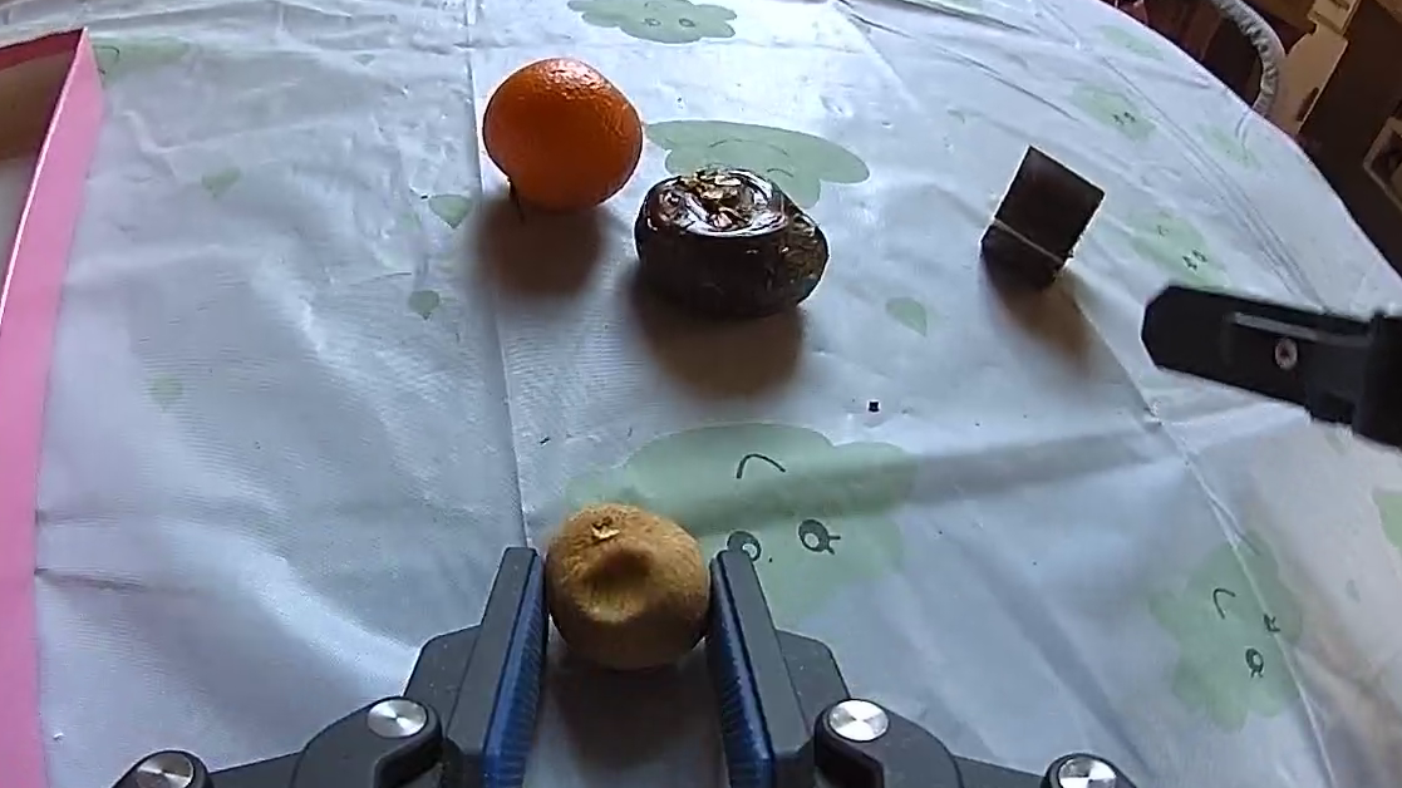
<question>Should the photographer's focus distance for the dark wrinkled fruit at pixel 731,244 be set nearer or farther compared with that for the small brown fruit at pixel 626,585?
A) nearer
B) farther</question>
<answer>B)</answer>
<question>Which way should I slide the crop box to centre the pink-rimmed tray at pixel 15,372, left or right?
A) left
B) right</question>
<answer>A)</answer>
